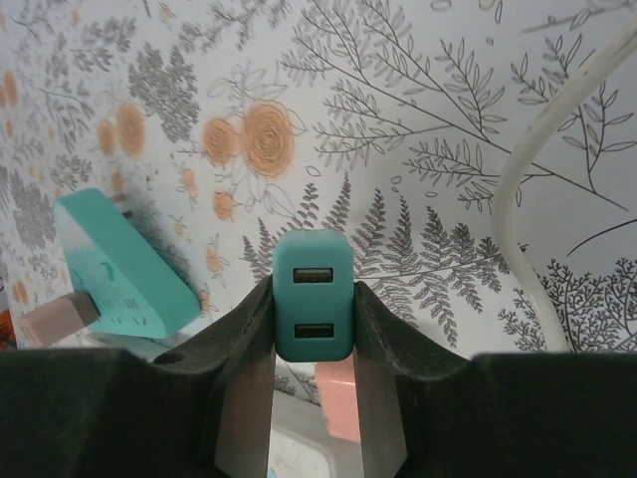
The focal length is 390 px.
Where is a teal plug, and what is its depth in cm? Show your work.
Pixel: (313, 261)
Opposite edges: (313, 230), (313, 360)
Size in the image = 360 - 230 = 130 px
Actual size ~ 4.2 cm
Distance = focal length * actual size / size in the image = 390 * 4.2 / 130 = 12.6 cm
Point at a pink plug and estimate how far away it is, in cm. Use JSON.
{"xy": [325, 372], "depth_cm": 18.4}
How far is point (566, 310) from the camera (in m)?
0.140
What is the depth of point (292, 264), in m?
0.123
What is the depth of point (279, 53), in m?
0.196
